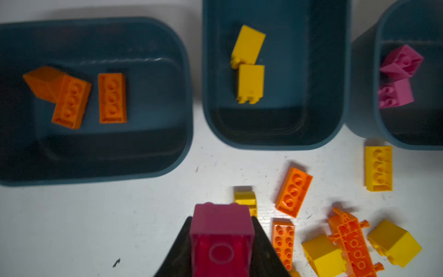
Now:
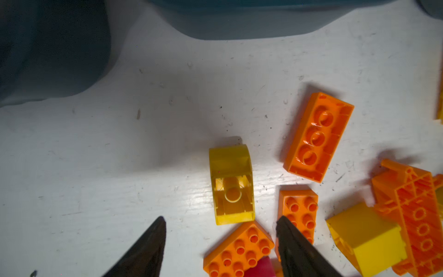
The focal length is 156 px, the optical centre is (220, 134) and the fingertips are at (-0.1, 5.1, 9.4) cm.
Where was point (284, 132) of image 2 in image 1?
[276, 186]
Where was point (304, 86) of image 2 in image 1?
[287, 162]
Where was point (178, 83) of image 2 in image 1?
[220, 155]
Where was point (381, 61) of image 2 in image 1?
[329, 151]
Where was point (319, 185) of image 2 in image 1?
[296, 220]
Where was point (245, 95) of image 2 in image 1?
[255, 164]
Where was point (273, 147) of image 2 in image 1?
[269, 194]
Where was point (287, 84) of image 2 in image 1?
[278, 160]
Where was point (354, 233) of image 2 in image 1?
[314, 251]
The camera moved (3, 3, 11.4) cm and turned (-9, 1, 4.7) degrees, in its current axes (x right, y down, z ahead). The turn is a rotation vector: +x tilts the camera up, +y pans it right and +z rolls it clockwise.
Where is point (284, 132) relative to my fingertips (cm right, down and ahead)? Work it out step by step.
In image 1: (276, 186)
Lens distortion: small, but non-square pixels can throw off triangulation
Estimated depth ≈ 13.7 cm
Right of the camera = (x - centre x) × depth / focal length = (284 - 220) × 13.7 / 156 = 5.6 cm
Down from the camera = (y - centre y) × depth / focal length = (132 - 134) × 13.7 / 156 = -0.2 cm
From the fingertips = (right, down, depth) - fingertips = (5.6, -0.2, 13.7) - (-0.1, 5.1, 9.4) = (5.7, -5.3, 4.3) cm
Would the fingertips close on that exact spot? no
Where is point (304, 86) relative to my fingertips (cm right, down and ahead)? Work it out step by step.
In image 1: (287, 162)
Lens distortion: small, but non-square pixels can throw off triangulation
Estimated depth ≈ 13.1 cm
Right of the camera ≈ 7.0 cm
Down from the camera ≈ -3.8 cm
From the fingertips = (right, down, depth) - fingertips = (7.0, -3.8, 13.1) - (-0.1, 5.1, 9.4) = (7.1, -8.9, 3.7) cm
Would the fingertips close on that exact spot? no
